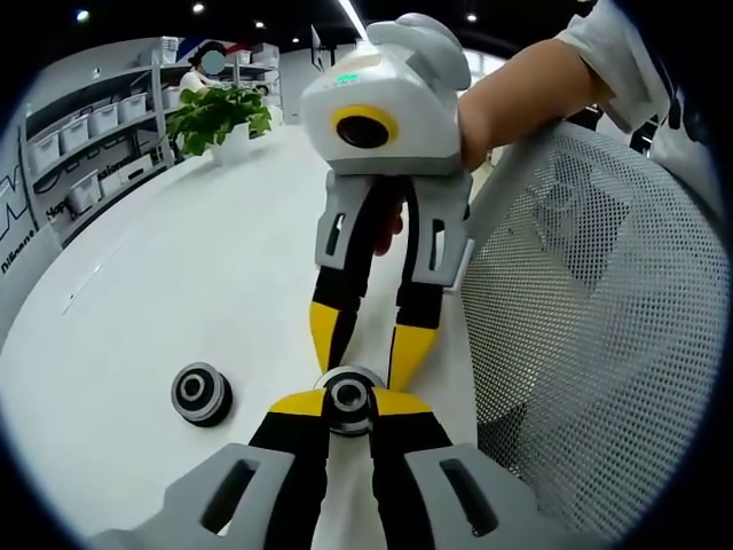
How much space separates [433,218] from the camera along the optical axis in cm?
11.7

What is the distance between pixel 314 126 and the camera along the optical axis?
0.291ft

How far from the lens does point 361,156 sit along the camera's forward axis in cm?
10.8

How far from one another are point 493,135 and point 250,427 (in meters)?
0.278

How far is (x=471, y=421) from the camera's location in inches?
4.75

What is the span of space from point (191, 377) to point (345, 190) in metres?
0.153

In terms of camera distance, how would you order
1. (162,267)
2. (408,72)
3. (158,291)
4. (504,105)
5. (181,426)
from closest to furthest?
1. (408,72)
2. (181,426)
3. (504,105)
4. (158,291)
5. (162,267)

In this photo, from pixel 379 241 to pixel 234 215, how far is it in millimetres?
272

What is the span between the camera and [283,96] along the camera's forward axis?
356.3cm

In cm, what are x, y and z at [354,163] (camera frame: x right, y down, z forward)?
(-0.3, -6.1, 11.7)

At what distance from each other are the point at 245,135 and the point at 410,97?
81.1 cm

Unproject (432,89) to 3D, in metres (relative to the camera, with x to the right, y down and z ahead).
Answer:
(0.030, -0.080, 0.076)

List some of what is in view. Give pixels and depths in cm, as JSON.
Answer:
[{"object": "loose wheel", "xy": [203, 393], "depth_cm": 11.2}]

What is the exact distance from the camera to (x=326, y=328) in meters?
0.138

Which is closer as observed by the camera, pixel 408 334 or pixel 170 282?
pixel 408 334

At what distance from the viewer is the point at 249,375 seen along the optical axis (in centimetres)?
14.5

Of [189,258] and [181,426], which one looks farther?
[189,258]

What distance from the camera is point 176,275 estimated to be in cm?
22.5
